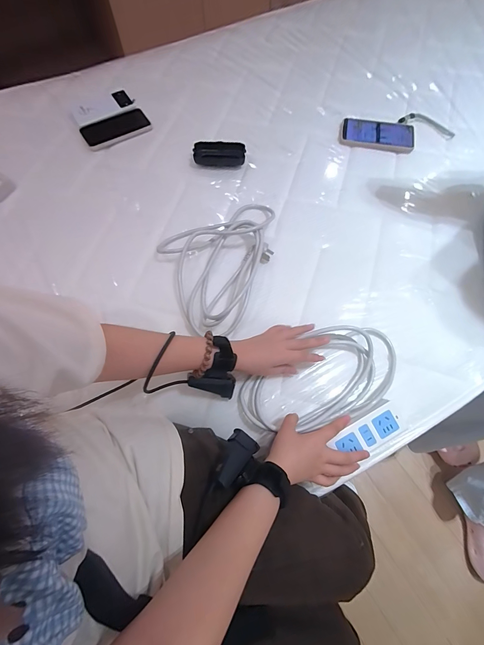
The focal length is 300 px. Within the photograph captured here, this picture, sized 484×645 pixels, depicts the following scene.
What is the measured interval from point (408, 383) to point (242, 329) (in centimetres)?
30.0

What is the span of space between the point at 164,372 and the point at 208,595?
0.827ft

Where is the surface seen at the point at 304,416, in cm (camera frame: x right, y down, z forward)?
(10.1, 15.5, 47.1)

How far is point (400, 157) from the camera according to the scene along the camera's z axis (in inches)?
28.65

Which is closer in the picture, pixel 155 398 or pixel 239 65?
pixel 155 398

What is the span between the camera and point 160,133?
2.504 ft

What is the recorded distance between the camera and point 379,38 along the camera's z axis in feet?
3.075

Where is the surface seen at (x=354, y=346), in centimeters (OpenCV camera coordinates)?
(19.2, 4.3, 50.9)

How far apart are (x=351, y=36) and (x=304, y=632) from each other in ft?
4.508

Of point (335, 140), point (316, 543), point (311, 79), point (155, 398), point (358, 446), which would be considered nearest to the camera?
point (316, 543)

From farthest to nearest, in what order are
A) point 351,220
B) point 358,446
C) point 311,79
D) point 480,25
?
point 480,25 → point 311,79 → point 351,220 → point 358,446

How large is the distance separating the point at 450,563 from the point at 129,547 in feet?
3.110

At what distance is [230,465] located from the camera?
14.13 inches

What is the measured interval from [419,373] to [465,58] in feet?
3.172

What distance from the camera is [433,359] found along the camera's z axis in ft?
1.697

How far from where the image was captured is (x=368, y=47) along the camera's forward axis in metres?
0.926

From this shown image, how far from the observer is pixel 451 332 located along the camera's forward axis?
541mm

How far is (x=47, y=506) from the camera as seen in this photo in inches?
7.25

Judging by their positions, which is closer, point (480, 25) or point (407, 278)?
point (407, 278)

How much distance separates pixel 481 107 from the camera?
32.64 inches

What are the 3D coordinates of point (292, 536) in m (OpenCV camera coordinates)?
(0.062, 0.266, 0.347)

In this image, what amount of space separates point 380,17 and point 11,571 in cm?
143.1

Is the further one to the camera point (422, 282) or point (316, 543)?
point (422, 282)
